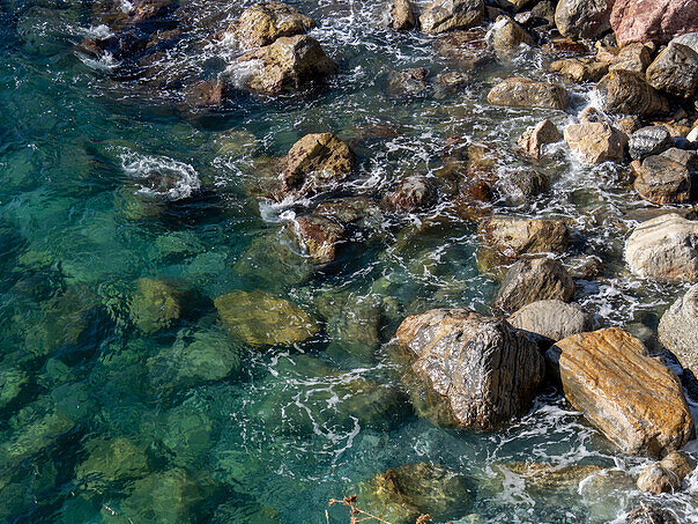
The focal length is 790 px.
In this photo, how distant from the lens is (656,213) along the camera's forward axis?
10.3 meters

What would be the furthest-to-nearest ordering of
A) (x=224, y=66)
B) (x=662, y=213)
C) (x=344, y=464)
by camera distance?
(x=224, y=66) > (x=662, y=213) > (x=344, y=464)

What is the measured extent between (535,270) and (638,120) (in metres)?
3.74

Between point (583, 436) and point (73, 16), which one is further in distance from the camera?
point (73, 16)

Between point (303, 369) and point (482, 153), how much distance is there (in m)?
4.44

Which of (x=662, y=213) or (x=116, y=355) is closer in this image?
(x=116, y=355)

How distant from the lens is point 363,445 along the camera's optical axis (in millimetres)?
7866

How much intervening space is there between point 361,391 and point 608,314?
297 centimetres

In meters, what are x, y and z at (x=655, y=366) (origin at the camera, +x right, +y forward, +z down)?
(3.05, 8.15, 1.05)

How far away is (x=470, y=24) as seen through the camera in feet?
45.2

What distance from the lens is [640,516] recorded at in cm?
705

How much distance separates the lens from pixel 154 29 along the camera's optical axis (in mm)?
14032

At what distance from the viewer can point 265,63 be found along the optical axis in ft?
42.2

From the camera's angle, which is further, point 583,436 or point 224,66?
point 224,66

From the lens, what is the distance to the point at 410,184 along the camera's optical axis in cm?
1066

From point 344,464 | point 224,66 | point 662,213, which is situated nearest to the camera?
point 344,464

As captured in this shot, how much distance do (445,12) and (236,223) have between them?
588 centimetres

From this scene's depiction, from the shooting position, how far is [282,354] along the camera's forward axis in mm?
8780

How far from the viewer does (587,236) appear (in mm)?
10097

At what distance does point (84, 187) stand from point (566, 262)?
6461 mm

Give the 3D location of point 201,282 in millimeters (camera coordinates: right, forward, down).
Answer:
(-1805, 9565, 257)

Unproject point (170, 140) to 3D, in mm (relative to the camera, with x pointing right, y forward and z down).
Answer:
(-2658, 11685, -1797)

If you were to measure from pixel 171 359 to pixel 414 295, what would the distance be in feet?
9.56
